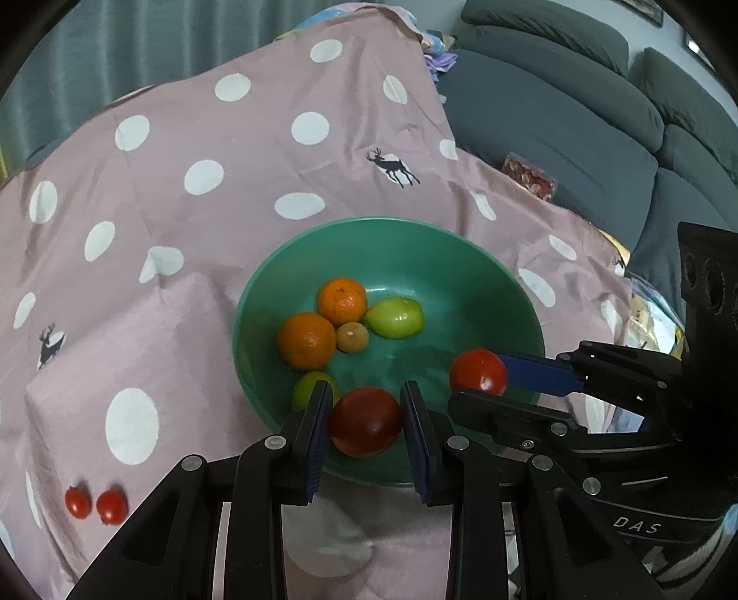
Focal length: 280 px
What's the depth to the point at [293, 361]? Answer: 207 millimeters.
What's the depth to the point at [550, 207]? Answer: 460 millimeters.
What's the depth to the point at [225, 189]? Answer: 366 millimeters.
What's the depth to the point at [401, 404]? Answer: 112 millimeters.
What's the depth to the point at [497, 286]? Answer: 216 millimeters.
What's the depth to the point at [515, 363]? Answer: 128 millimeters.
